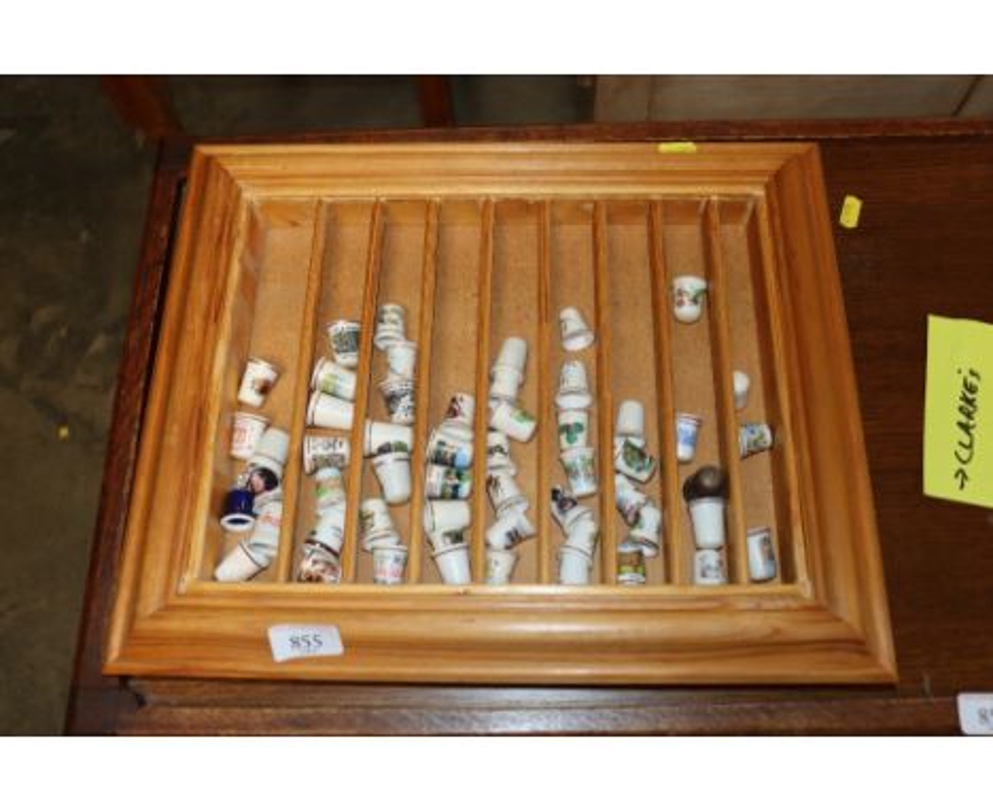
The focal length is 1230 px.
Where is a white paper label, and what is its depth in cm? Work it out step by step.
Location: (304, 642)
Edge pixels: (270, 642), (340, 640)
Apparent size = √((340 - 270)² + (642 - 640)²) = 70 px
Actual size ≈ 3.6 cm
Distance = focal length × actual size / apparent size = 1230 × 3.6 / 70 = 63.3 cm
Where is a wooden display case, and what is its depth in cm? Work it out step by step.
Location: (457, 317)
Edge pixels: (151, 400), (858, 419)
Apparent size = √((858 - 151)² + (419 - 400)²) = 707 px
Actual size ≈ 41.0 cm
Distance = focal length × actual size / apparent size = 1230 × 41.0 / 707 = 71.3 cm
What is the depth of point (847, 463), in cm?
66.2
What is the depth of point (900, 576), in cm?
67.3
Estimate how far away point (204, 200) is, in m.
0.742
